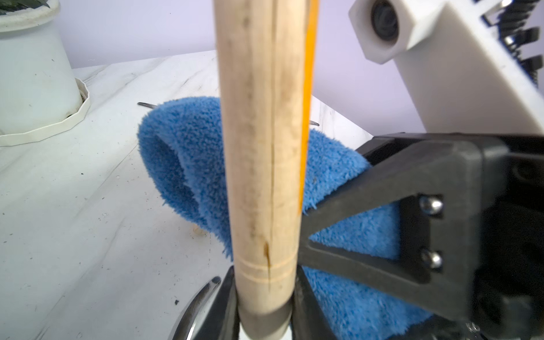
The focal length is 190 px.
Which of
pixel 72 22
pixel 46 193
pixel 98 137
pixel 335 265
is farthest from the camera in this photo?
pixel 72 22

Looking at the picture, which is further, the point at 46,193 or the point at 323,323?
the point at 46,193

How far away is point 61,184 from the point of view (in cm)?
23.8

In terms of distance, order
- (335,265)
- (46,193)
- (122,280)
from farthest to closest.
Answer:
(46,193) → (122,280) → (335,265)

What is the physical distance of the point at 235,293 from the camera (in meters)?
0.079

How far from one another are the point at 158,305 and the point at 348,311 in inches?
7.84

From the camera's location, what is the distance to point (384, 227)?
89 mm

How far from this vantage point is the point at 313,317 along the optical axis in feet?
0.218

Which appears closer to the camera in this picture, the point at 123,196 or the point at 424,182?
the point at 424,182

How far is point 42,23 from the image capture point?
8.05 inches

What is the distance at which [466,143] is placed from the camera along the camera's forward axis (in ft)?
0.227

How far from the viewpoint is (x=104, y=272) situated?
201 mm

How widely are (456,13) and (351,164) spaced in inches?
2.54

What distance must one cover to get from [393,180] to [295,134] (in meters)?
0.051

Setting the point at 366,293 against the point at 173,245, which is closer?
the point at 366,293

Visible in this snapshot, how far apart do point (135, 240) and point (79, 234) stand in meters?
0.057

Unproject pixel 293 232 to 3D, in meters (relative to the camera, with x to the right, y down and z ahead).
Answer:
(0.007, 0.018, 0.060)

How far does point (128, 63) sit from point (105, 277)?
43.2 centimetres

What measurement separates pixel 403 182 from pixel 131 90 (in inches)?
18.69

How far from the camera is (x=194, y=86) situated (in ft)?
1.473

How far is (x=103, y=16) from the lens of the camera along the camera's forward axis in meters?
0.376

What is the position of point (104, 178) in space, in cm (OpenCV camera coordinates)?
(-22.9, 1.1, 25.9)

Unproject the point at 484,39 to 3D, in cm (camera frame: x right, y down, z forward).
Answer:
(7.8, -4.5, 7.3)
